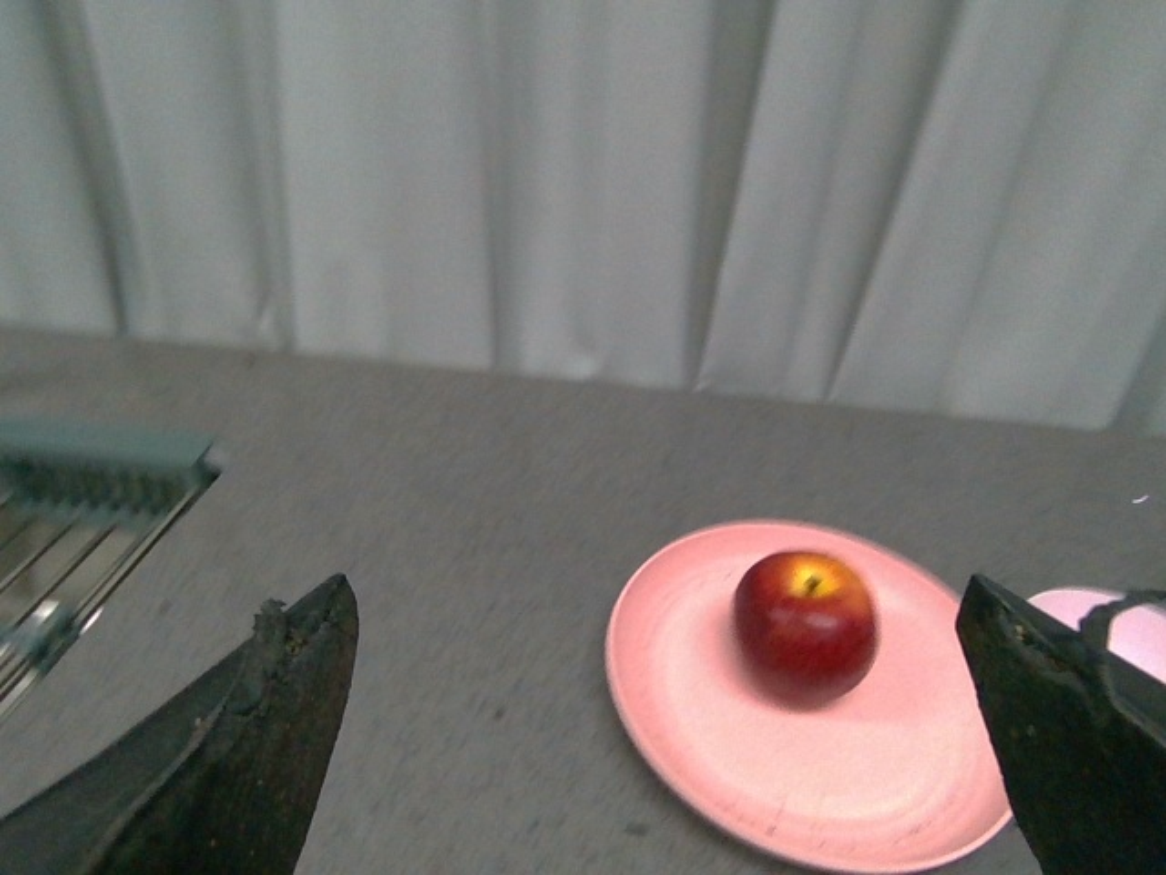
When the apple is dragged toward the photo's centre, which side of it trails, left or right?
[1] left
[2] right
2
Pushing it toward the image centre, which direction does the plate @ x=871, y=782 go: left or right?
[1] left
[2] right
1
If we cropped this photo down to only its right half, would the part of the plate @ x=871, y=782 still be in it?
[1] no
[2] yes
2
